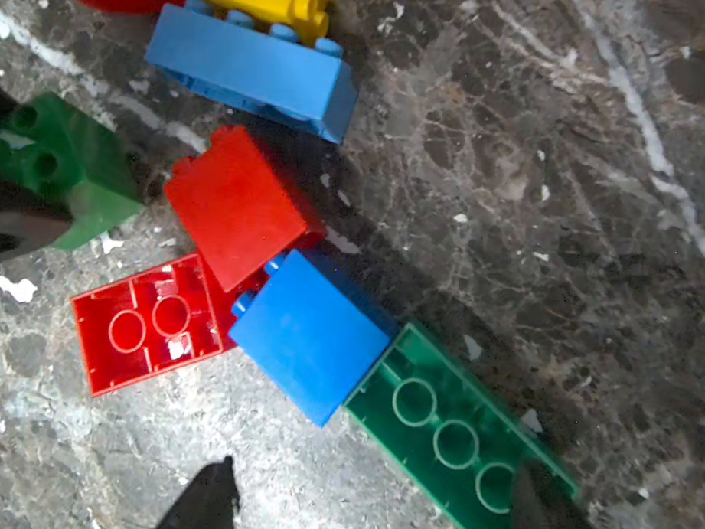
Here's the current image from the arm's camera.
**how long is the underside-up red brick at x=152, y=330 actually, not in the image
A) 5 cm B) 3 cm**
A) 5 cm

**Give an estimate of the distance between the long dark green plastic brick at x=447, y=438 and the underside-up red brick at x=152, y=330.
A) 6 cm B) 10 cm**
B) 10 cm

**What's the distance from my viewpoint to the long light blue plastic brick at x=256, y=72?
A) 16 cm B) 30 cm**
A) 16 cm

